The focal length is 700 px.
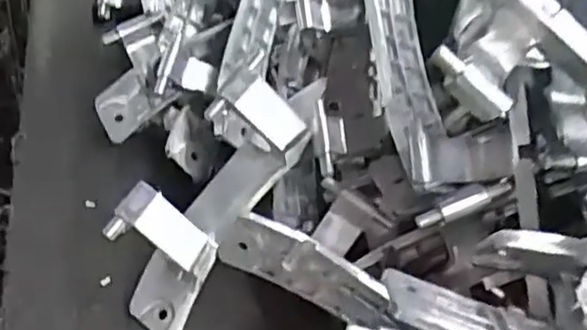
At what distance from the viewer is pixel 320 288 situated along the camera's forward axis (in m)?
0.324

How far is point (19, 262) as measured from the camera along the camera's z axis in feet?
1.148

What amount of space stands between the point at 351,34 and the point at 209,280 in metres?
0.149

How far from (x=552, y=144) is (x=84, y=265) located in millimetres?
227

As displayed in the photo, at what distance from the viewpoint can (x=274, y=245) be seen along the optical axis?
1.072 ft

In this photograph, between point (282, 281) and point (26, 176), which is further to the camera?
point (26, 176)

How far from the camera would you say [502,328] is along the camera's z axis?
0.258m

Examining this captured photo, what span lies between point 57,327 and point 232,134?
0.427 feet

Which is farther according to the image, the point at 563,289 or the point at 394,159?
the point at 394,159

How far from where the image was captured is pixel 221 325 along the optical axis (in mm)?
332

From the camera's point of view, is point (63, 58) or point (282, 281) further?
point (63, 58)

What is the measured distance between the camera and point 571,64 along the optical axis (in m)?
0.286

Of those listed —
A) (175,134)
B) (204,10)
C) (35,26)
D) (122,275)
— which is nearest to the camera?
(122,275)

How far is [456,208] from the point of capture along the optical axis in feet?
0.975

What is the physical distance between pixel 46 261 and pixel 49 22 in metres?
0.252

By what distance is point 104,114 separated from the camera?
0.390m

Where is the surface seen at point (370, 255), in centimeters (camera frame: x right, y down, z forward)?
(3.6, 4.3, 33.8)

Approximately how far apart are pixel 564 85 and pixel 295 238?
0.130 metres

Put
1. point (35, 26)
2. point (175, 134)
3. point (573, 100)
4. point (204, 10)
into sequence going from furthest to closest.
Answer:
point (35, 26)
point (204, 10)
point (175, 134)
point (573, 100)

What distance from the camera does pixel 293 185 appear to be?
367 mm

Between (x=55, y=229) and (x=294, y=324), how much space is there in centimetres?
14.0

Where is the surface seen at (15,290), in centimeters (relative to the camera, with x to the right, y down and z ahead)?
(-14.1, 6.4, 34.3)

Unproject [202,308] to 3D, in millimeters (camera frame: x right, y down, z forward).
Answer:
(-44, 70, 337)
